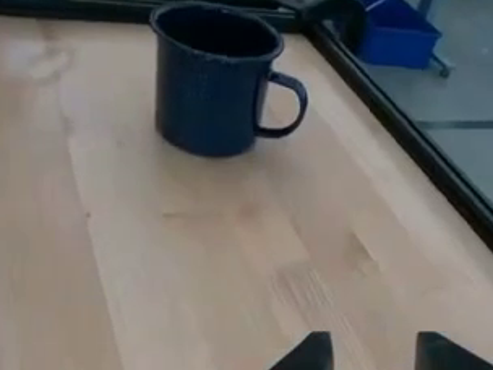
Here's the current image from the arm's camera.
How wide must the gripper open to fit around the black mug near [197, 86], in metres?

Approximately 0.099 m

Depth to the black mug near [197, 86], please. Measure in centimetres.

Approximately 38.2 cm

